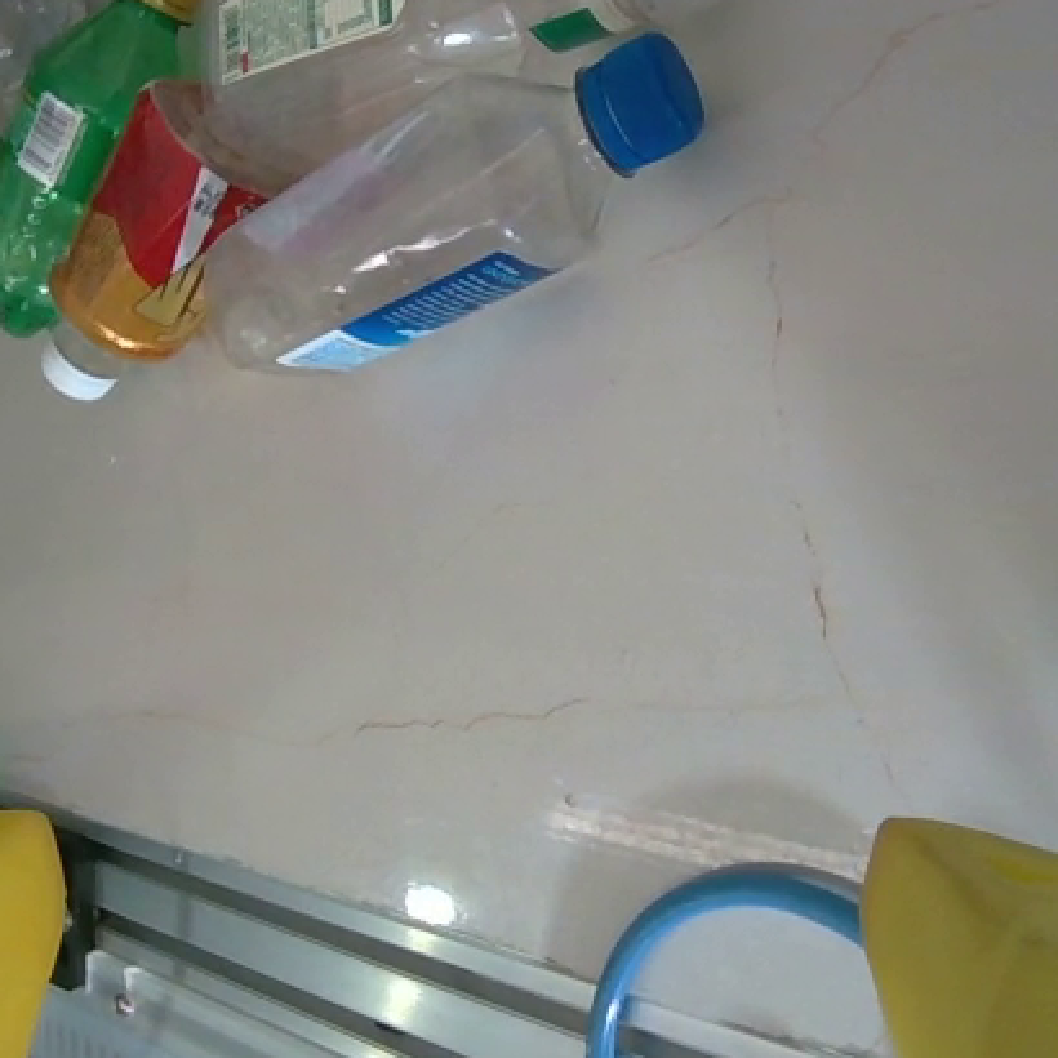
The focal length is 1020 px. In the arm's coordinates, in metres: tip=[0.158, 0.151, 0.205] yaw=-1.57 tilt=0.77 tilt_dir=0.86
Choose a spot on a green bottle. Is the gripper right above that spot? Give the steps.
Green bottle: pixel (42, 169)
Going straight down, the gripper lands at: (924, 646)
Error right in the picture: about -0.296 m
Error up in the picture: about 0.161 m
Picture right, in the arm's axes = (cos(yaw), sin(yaw)) = (cos(-1.57), sin(-1.57)) = (0.001, -1.000)
Picture up, in the arm's axes = (-sin(yaw), cos(yaw)) = (1.000, 0.001)
Move = error right * picture right + error up * picture up = -0.296 * (0.001, -1.000) + 0.161 * (1.000, 0.001) = (0.161, 0.296) m
Goal = tip + move = (0.158, 0.151) + (0.161, 0.296) = (0.319, 0.447) m
Length of the move = sqrt(0.161^2 + 0.296^2) = 0.337 m
Lined up (within 0.02 m)? 0.337 >= 0.02, so no
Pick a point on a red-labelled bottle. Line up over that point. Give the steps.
Red-labelled bottle: pixel (158, 220)
Going straight down, the gripper lands at: (924, 646)
Error right in the picture: about -0.227 m
Error up in the picture: about 0.130 m
Picture right, in the arm's axes = (cos(yaw), sin(yaw)) = (cos(-1.57), sin(-1.57)) = (0.001, -1.000)
Picture up, in the arm's axes = (-sin(yaw), cos(yaw)) = (1.000, 0.001)
Move = error right * picture right + error up * picture up = -0.227 * (0.001, -1.000) + 0.130 * (1.000, 0.001) = (0.130, 0.227) m
Goal = tip + move = (0.158, 0.151) + (0.130, 0.227) = (0.288, 0.378) m
Length of the move = sqrt(0.130^2 + 0.227^2) = 0.262 m
Lined up to begin with (within 0.02 m)? 0.262 >= 0.02, so no
